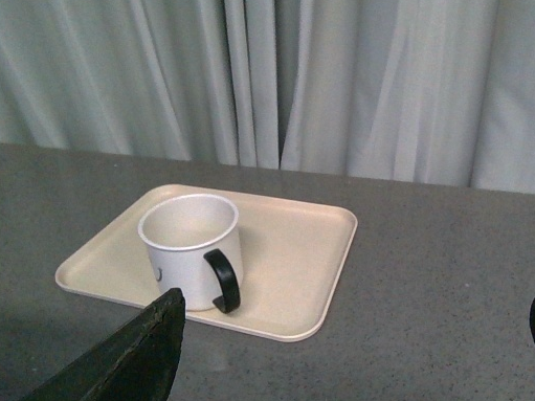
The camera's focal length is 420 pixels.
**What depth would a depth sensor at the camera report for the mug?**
approximately 18.1 in

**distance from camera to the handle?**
approximately 14.9 in

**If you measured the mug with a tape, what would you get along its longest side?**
approximately 4.7 in

